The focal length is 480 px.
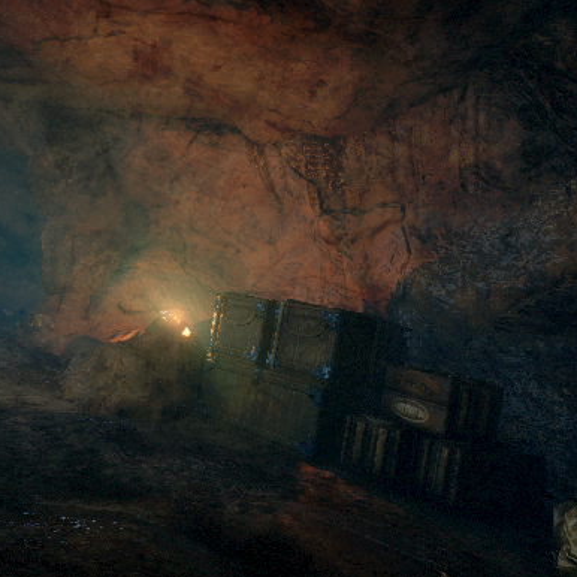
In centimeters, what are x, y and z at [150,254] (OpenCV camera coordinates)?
(-314, -75, 1048)

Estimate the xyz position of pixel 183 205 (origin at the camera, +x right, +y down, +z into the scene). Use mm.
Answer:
(-2413, -1861, 10597)

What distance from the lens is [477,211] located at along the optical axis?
7.80 metres

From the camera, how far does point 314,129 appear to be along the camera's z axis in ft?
27.0

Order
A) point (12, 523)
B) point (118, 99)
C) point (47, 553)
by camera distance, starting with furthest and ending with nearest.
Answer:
point (118, 99) → point (12, 523) → point (47, 553)

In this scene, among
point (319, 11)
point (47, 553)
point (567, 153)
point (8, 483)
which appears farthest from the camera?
point (567, 153)

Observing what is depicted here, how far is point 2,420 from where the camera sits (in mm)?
4543

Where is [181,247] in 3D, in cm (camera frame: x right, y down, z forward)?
(-253, -95, 1096)

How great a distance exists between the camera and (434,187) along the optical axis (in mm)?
8103

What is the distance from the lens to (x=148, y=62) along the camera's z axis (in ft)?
23.7

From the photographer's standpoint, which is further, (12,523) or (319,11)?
(319,11)

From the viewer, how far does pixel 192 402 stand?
6650 millimetres

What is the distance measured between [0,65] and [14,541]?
27.8 ft

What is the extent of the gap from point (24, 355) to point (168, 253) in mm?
3705

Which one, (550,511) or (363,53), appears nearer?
(550,511)

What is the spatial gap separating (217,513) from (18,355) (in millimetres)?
7192

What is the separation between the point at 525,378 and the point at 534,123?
3.11 meters

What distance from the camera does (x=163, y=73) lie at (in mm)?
7581

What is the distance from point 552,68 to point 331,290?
5376 mm

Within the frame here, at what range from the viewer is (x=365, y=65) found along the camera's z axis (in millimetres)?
6488

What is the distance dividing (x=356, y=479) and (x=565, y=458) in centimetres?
235

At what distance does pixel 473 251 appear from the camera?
7483 mm

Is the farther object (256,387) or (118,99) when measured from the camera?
(118,99)
